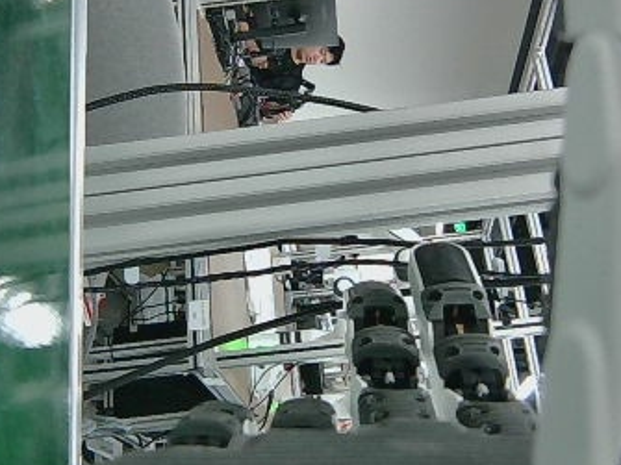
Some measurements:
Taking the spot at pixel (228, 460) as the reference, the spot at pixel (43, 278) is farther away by 7.3 inches.
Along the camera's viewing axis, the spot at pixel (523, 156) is 17.6 inches out.
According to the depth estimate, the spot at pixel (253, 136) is 18.2 inches from the camera.
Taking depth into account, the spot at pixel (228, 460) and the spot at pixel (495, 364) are 5.2 inches apart.
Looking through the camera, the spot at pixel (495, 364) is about 8.7 inches away.
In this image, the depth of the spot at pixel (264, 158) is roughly 18.0 inches.
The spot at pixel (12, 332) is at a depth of 10.0 inches.
